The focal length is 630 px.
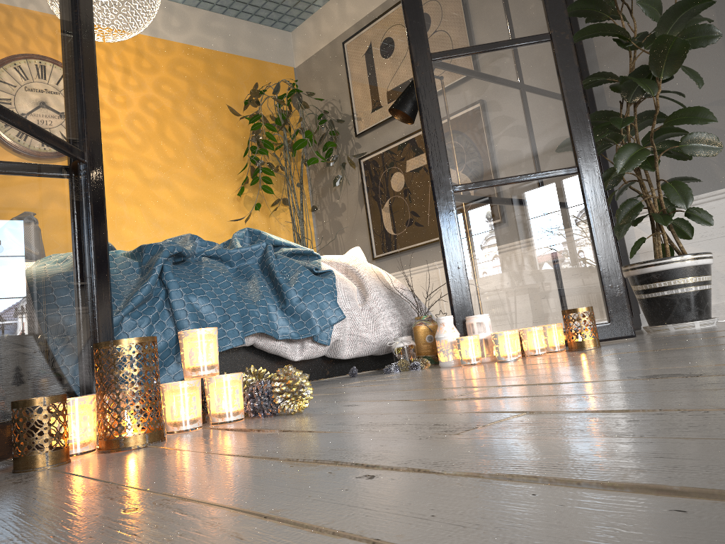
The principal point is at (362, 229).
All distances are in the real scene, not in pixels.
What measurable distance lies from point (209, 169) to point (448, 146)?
112 inches

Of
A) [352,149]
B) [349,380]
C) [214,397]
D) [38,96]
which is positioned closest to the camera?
[214,397]

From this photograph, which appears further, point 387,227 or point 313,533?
point 387,227

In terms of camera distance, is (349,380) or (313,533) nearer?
(313,533)

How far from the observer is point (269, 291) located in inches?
93.0

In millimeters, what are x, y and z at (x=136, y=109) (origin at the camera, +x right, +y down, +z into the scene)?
(-1649, -875, 4579)

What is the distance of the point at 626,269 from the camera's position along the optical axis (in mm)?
2670

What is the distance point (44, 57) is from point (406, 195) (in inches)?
128

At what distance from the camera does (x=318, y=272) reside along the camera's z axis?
2.53 m

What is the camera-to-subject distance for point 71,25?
157 centimetres

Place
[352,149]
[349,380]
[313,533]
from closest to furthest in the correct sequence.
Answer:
[313,533] → [349,380] → [352,149]

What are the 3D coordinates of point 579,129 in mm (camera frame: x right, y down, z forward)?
(836, -385, 2413)

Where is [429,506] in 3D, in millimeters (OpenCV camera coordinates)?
(49, 204, 462)

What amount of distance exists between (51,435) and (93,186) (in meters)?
0.68

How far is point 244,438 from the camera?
103cm

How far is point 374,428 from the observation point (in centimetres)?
92

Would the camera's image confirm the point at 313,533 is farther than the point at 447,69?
No

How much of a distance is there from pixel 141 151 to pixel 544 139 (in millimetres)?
3119

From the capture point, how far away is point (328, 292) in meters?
2.42

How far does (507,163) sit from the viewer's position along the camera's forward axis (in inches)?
95.8

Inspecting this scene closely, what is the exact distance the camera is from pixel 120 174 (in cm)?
439

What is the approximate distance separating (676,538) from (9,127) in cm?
131

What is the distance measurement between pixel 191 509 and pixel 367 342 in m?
1.94
